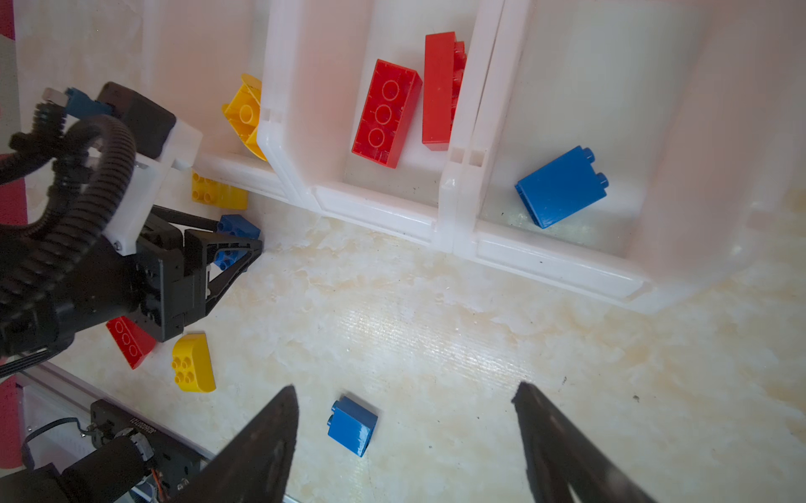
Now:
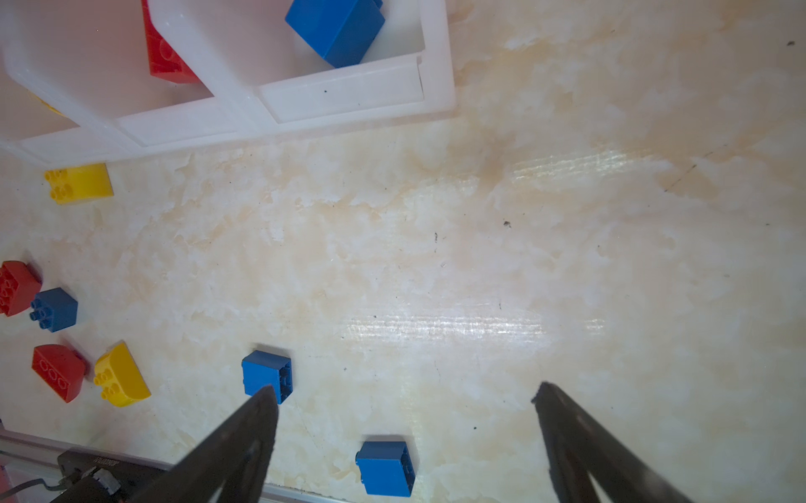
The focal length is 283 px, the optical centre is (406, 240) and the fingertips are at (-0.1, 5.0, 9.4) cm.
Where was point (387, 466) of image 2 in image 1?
out of view
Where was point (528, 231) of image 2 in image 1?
[653, 411]
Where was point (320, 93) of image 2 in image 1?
[534, 260]
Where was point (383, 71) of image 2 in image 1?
[606, 275]
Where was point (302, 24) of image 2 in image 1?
[534, 197]
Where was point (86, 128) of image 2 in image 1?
[281, 178]
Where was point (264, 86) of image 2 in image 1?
[483, 233]
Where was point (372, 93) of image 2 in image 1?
[580, 278]
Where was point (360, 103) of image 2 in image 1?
[562, 277]
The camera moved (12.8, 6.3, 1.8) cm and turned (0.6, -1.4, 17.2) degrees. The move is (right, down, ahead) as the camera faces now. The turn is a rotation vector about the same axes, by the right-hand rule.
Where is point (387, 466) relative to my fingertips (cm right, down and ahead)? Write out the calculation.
Match in image 1: out of view, so can't triangulate
Depth by eye ~ 21.7 cm
Right of the camera ~ -1.5 cm
Down from the camera ~ 16.3 cm
From the fingertips = (right, down, depth) - fingertips = (-1.5, 16.3, 21.7) - (-0.1, 5.0, 9.4) = (-1.4, 11.3, 12.3) cm
If I closed now, would that point be between the fingertips? no
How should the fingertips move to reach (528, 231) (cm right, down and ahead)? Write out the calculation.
Match in image 1: (653, 411)
Lens distortion: small
Corrected for the turn = (653, 411) rotated by (-0.6, 1.4, -17.2) degrees = (708, 335)
Shift in x = 708 - 528 = 180 px
Pixels from centre = 708 - 406 = 302 px
Depth = (focal length * move right - pixels from centre * move ahead) / shift = (283 * 12.8 - 302 * 1.8) / 180 = (3622.4 - 543.6) / 180 = 3078.8 / 180 = 17.1 cm
Right of the camera = (x - centre x) * depth / focal length = (528 - 406) * 17.1 / 283 = 7.4 cm
Down from the camera = (y - centre y) * depth / focal length = (231 - 240) * 17.1 / 283 = -0.5 cm
From the fingertips = (right, down, depth) - fingertips = (7.4, -0.5, 17.1) - (-0.1, 5.0, 9.4) = (7.5, -5.5, 7.7) cm
If I closed now, would that point be between the fingertips? no
